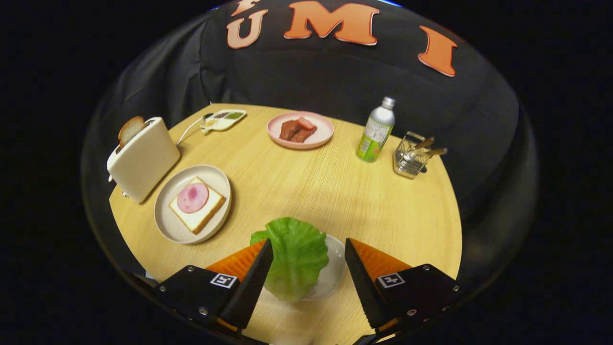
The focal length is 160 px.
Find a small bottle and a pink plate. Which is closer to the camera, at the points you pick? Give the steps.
Small bottle: pixel (381, 119), depth ≈ 29.6 cm
Pink plate: pixel (318, 139), depth ≈ 44.3 cm
Compare the depths: 29.6 < 44.3
Closer: small bottle
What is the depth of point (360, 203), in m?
0.31
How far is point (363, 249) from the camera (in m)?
0.11
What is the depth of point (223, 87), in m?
0.77
